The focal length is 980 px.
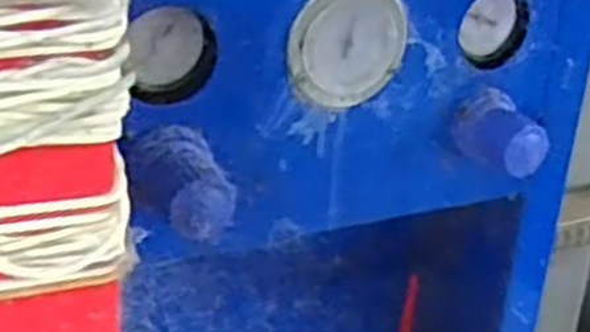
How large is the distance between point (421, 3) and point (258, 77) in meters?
0.084

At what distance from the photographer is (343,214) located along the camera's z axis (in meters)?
0.472

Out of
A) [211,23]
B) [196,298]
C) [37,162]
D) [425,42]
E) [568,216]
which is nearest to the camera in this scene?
[37,162]

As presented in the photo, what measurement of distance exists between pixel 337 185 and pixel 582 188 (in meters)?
0.379

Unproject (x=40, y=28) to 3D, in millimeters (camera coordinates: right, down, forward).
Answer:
(-41, -23, 164)

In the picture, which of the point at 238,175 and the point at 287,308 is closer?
the point at 238,175

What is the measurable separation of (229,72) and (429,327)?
1.078 feet

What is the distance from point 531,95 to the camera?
0.490 metres

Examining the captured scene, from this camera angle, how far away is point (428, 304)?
0.673m

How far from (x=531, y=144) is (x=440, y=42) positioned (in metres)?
0.064

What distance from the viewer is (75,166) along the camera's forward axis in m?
0.181

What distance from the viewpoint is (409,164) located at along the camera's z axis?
1.574 ft

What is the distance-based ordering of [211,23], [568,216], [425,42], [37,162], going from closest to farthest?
1. [37,162]
2. [211,23]
3. [425,42]
4. [568,216]

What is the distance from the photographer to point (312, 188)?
1.493ft

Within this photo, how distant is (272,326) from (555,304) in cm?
31.2

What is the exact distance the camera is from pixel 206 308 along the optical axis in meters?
0.598

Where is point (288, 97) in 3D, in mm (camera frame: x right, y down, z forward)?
(-3, -30, 425)

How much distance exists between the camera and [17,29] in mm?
162

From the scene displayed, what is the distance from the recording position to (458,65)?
462 millimetres

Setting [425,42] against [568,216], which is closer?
[425,42]

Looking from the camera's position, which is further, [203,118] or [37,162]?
[203,118]

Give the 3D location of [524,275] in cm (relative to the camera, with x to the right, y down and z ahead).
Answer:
(13.1, 6.3, 55.3)

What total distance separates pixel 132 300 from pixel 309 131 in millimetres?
193
